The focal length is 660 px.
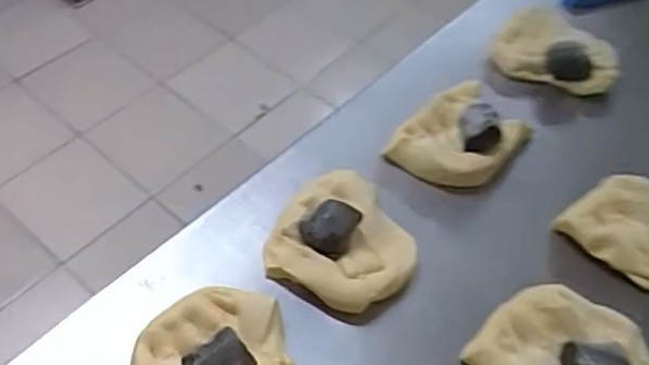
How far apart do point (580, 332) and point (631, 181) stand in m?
0.20

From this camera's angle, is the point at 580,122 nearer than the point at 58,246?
Yes

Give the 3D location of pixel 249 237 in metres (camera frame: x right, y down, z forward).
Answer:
(-0.073, 0.054, 0.631)

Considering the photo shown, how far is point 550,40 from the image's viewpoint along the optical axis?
2.711ft

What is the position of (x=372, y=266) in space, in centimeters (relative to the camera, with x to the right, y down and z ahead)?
(4.1, 7.6, 60.0)

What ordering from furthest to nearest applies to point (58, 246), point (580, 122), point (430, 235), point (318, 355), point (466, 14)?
1. point (58, 246)
2. point (466, 14)
3. point (580, 122)
4. point (430, 235)
5. point (318, 355)

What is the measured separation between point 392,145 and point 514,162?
148mm

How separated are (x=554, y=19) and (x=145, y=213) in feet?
3.58

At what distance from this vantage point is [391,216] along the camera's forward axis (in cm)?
68.8

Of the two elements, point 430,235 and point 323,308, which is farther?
point 430,235

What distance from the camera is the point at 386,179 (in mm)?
710

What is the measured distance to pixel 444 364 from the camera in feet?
2.00

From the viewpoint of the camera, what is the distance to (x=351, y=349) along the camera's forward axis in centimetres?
58.1

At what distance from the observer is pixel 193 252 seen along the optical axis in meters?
0.61

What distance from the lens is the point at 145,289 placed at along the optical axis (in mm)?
582

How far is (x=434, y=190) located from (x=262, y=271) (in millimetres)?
211

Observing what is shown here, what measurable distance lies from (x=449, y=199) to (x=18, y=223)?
121.1 centimetres

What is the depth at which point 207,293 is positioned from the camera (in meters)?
0.57

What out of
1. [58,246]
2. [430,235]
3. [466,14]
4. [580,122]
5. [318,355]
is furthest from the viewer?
[58,246]

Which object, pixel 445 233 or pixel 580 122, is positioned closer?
pixel 445 233

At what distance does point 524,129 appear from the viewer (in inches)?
29.76

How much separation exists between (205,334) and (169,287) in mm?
67

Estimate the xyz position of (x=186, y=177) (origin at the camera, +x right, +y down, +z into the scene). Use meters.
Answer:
(-0.359, -0.012, 1.666)
